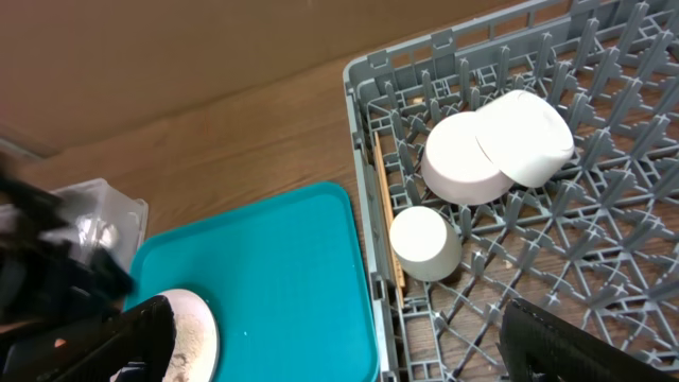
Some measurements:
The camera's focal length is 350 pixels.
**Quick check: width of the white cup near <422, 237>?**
That'd be about 2.4 in.

